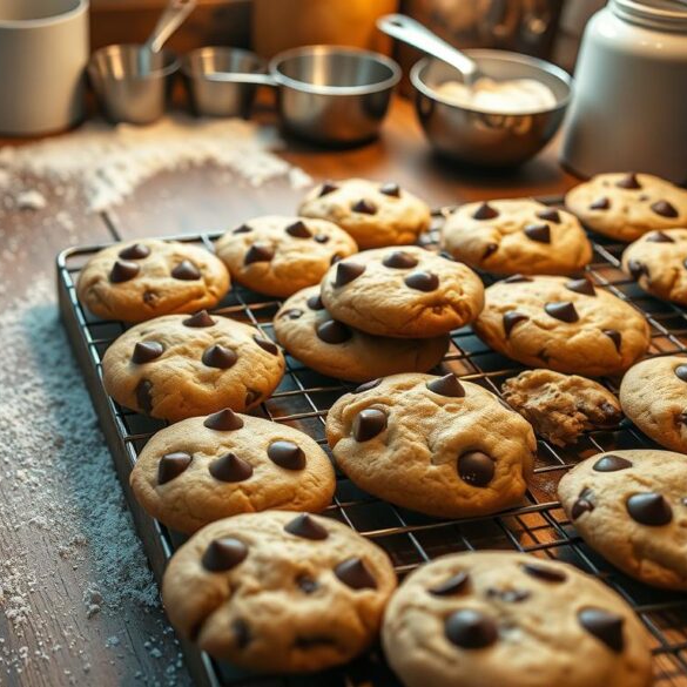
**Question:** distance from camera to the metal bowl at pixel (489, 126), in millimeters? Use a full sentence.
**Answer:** Measured from the camera, the metal bowl at pixel (489, 126) is 890 mm away.

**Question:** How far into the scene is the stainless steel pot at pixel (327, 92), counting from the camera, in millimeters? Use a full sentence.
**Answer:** The estimated depth of the stainless steel pot at pixel (327, 92) from the camera is 930 mm.

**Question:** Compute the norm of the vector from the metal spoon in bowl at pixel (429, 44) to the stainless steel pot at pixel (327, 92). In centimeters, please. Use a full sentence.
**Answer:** The distance from the metal spoon in bowl at pixel (429, 44) to the stainless steel pot at pixel (327, 92) is 6.8 cm.

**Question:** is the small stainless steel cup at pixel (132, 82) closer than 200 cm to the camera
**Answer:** Yes

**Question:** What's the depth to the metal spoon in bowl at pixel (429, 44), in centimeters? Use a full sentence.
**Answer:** From where the picture was taken, the metal spoon in bowl at pixel (429, 44) is about 92.0 cm away.

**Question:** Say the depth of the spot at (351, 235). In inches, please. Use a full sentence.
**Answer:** From the lens, the spot at (351, 235) is about 31.7 in away.

